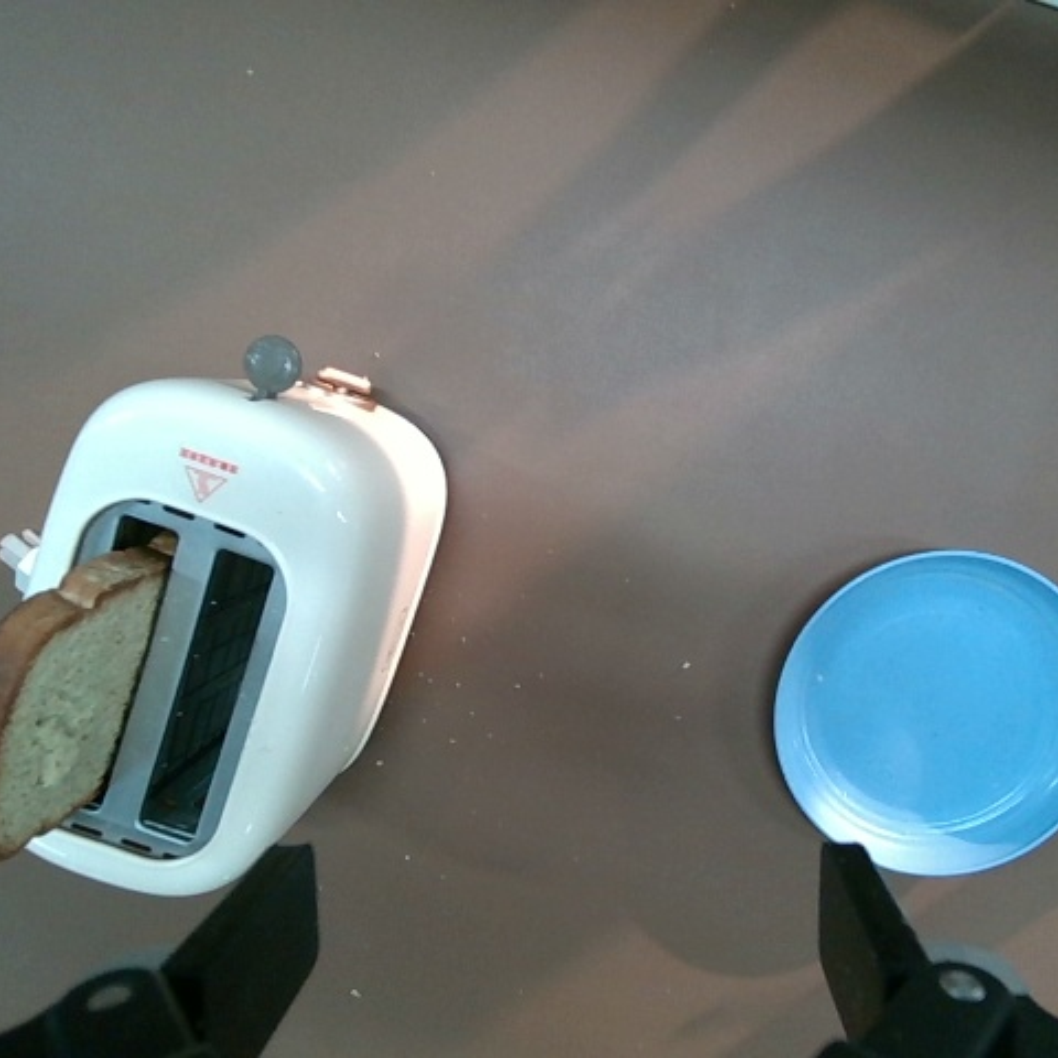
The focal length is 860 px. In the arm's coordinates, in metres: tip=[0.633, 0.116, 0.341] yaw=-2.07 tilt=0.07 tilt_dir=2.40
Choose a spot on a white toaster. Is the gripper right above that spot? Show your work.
White toaster: pixel (320, 571)
Spot straight below the gripper: (617, 548)
Offset right in the picture ≈ -0.117 m
Offset up in the picture ≈ 0.020 m (measured in the arm's xy plane; from this camera angle, the point appears below the landing spot)
Picture right, in the arm's axes = (cos(yaw), sin(yaw)) = (cos(-2.07), sin(-2.07)) = (-0.479, -0.878)
Picture up, in the arm's axes = (-sin(yaw), cos(yaw)) = (0.878, -0.479)
Move = offset right · picture right + offset up · picture up = -0.117 · (-0.479, -0.878) + 0.020 · (0.878, -0.479) = (0.074, 0.093) m
Goal = tip + move = (0.633, 0.116) + (0.074, 0.093) = (0.707, 0.209) m
Length of the move = √(0.074² + 0.093²) = 0.119 m
Lined up (within 0.02 m)? 0.119 ≥ 0.02, so no
